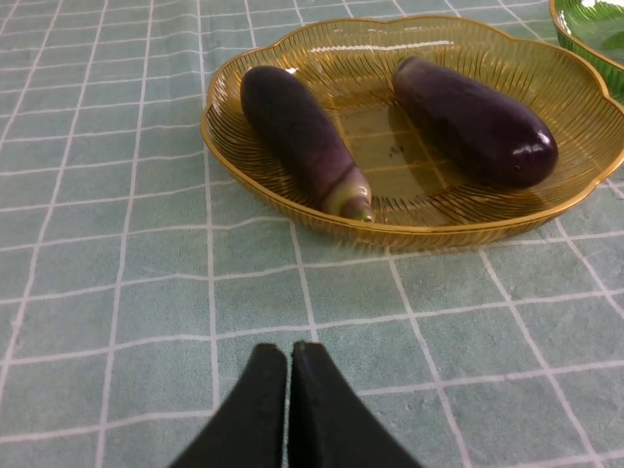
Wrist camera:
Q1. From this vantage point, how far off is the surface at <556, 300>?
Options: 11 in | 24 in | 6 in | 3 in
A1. 11 in

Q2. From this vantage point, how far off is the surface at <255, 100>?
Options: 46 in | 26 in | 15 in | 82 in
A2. 15 in

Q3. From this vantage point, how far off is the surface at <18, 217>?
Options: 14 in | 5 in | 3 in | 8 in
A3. 14 in

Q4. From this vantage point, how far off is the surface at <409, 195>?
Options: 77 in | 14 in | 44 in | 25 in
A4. 14 in

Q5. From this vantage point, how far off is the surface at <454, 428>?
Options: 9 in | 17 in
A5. 9 in

